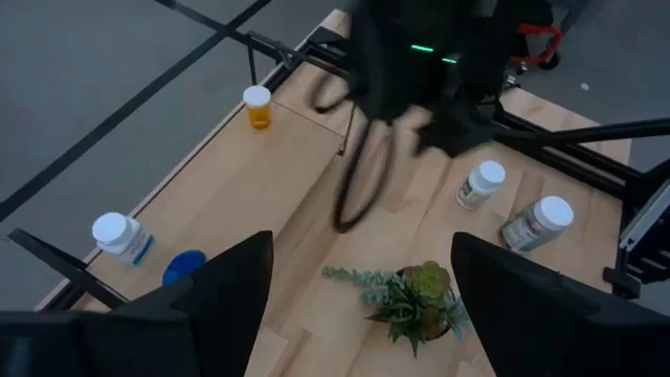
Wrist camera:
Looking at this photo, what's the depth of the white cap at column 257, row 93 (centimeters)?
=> 56.3 centimeters, roughly.
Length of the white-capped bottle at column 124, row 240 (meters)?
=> It's 0.080 meters long.
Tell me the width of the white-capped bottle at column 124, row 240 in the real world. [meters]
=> 0.049 meters or so.
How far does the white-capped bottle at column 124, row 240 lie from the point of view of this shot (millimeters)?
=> 418 millimeters.
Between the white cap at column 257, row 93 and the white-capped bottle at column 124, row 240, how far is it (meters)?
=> They're about 0.297 meters apart.
